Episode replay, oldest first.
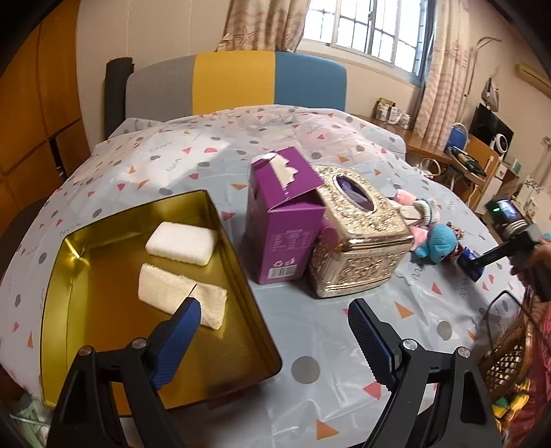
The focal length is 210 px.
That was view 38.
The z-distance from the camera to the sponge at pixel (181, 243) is 0.270 m.
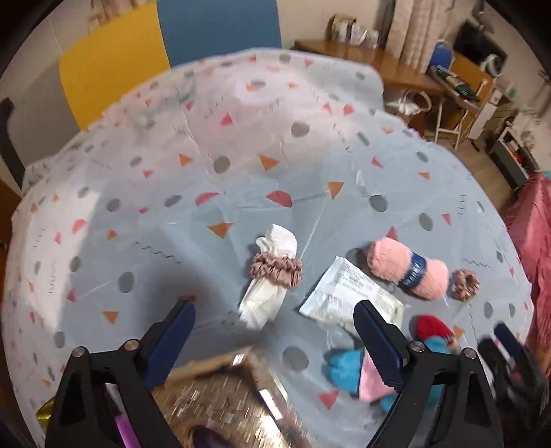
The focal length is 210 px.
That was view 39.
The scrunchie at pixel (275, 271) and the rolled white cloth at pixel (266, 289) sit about 0.022 m from each other.
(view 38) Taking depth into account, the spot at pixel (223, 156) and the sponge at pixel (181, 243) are 0.344 m apart.
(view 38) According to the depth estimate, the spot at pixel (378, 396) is 0.165 m from the camera.
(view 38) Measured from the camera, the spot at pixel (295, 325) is 0.229 m away.
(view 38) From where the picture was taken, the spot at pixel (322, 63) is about 0.764 m away.
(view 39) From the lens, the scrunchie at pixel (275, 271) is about 0.216 m away.
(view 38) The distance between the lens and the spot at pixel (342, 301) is 0.256 m.
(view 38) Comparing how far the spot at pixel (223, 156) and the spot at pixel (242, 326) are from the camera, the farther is the spot at pixel (223, 156).
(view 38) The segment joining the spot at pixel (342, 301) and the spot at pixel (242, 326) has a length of 0.130 m.
